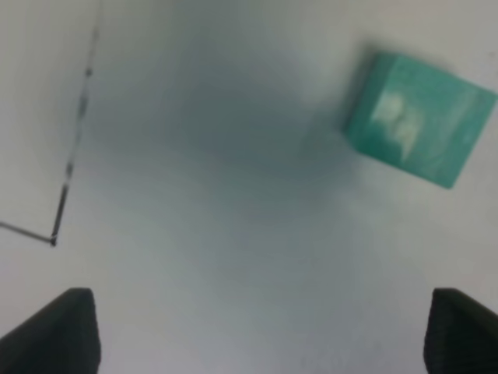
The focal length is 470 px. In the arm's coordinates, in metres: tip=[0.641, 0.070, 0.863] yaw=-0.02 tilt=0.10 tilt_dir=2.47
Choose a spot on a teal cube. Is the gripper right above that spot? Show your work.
Teal cube: pixel (419, 118)
Spot straight below the gripper: (277, 178)
Gap right in the image ≈ 0.054 m
Gap up in the image ≈ 0.034 m
Image right, in the arm's axes = (cos(yaw), sin(yaw)) = (cos(-0.02), sin(-0.02)) = (1.000, -0.020)
Image up, in the arm's axes = (-sin(yaw), cos(yaw)) = (0.020, 1.000)
Move = gap right × image right + gap up × image up = 0.054 × (1.000, -0.020) + 0.034 × (0.020, 1.000) = (0.055, 0.033) m
Goal = tip + move = (0.641, 0.070) + (0.055, 0.033) = (0.696, 0.103) m
Distance to move = √(0.055² + 0.033²) = 0.064 m
Lined up (within 0.02 m)? 0.064 ≥ 0.02, so no
